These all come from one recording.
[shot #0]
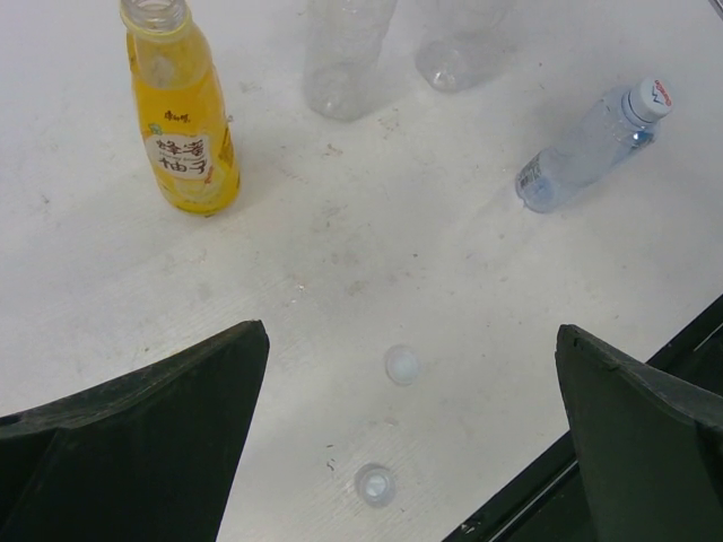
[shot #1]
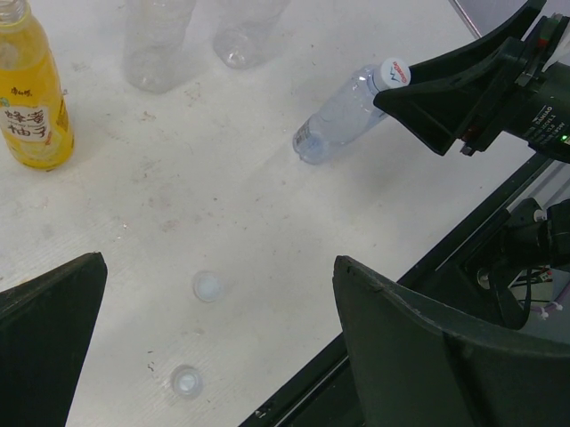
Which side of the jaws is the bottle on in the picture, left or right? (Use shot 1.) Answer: Left
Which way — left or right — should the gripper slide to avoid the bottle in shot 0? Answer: Right
